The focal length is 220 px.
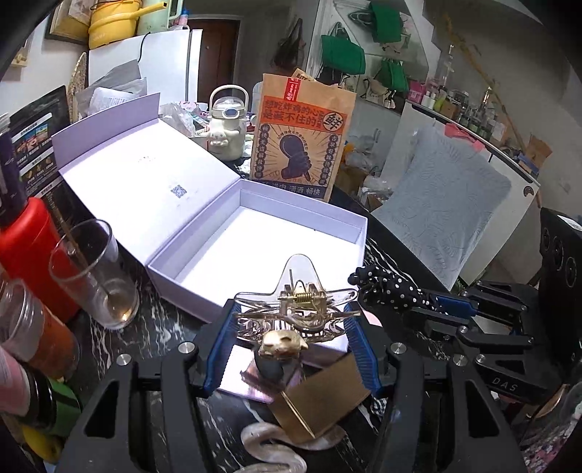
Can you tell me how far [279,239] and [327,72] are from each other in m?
1.91

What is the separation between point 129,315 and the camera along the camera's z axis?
0.20m

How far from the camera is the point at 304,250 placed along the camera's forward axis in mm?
338

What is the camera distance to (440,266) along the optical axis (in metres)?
0.71

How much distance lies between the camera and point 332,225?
35.9cm

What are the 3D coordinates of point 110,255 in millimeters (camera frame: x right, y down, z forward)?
(-167, 9, 158)

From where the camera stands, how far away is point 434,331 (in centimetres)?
12.1

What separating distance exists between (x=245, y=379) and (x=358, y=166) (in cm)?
196.2

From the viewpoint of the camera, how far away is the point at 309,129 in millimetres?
322

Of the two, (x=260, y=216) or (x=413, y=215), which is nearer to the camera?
(x=260, y=216)

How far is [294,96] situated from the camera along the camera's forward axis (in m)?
0.28

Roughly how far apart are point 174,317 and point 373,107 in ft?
8.00

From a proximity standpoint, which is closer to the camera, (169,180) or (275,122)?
(169,180)

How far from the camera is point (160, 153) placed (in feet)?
0.94

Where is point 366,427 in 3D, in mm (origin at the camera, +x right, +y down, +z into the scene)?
(81, 190, 167)

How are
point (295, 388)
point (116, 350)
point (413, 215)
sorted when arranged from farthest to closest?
point (413, 215), point (116, 350), point (295, 388)

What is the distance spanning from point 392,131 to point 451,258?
1.66m
